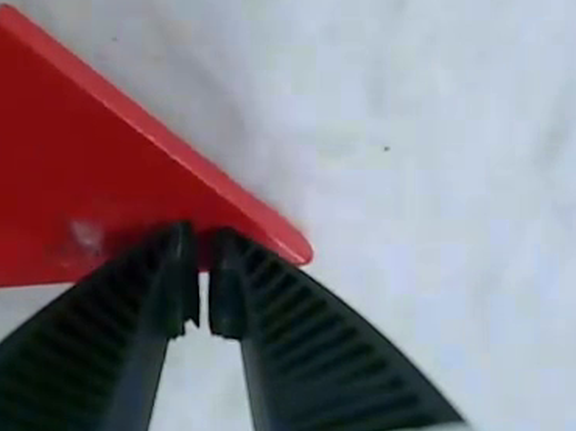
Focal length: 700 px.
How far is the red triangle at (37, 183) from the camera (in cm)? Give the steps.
Physical size ≈ 4.8 cm
Edge pixels: (25, 17), (45, 283)
Size in pixels = √((45 − 25)² + (283 − 17)²) = 267 px
Distance from the camera = focal length × physical size ÷ size in pixels = 700 × 4.8 ÷ 267 = 12.6 cm
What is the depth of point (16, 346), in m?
0.097
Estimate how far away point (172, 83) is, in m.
0.127
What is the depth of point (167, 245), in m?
0.120
